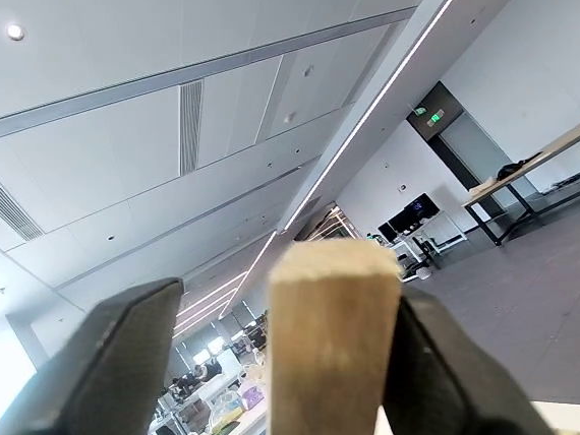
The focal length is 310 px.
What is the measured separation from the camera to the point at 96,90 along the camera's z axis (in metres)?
1.680

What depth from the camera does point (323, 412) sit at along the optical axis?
6.8 cm

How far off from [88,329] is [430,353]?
73 millimetres

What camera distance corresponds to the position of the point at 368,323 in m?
0.065

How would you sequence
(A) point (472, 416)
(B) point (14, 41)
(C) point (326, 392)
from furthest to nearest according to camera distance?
(B) point (14, 41), (C) point (326, 392), (A) point (472, 416)

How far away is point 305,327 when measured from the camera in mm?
65

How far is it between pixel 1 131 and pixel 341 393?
6.955ft

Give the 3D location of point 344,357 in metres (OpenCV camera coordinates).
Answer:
(0.012, 0.031, 0.066)

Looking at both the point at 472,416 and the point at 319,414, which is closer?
the point at 472,416

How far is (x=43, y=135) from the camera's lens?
1692 mm

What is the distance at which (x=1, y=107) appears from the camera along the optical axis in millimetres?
1450

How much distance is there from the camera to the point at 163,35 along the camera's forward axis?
1688 mm

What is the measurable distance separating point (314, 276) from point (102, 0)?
6.043 ft

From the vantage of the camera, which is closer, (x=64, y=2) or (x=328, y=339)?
(x=328, y=339)

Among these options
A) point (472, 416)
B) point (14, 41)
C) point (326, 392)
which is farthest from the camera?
point (14, 41)

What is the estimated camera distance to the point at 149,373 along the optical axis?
76 millimetres

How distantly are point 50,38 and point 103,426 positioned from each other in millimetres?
1855

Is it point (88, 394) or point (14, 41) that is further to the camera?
point (14, 41)

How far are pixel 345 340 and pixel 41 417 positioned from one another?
5.8 cm

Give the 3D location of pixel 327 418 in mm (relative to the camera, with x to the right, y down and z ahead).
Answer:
(9, 47, 69)

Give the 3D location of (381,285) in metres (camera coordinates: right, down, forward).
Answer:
(0.019, 0.014, 0.065)

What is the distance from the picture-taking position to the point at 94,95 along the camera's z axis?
1.705 metres
